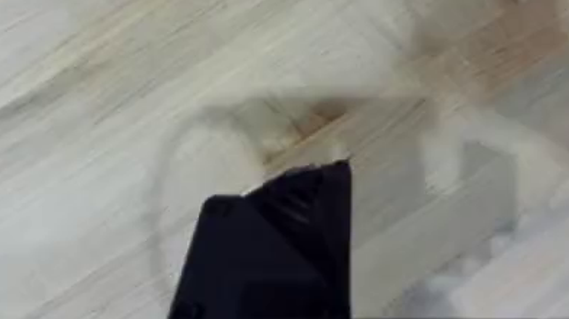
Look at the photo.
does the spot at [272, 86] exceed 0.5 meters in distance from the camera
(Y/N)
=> N
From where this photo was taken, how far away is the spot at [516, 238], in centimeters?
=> 39.3
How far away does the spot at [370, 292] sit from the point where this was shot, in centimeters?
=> 39.9
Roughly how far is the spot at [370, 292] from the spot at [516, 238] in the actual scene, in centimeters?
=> 12.0
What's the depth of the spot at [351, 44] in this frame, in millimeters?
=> 399
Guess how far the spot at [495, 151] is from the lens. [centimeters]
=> 39.4
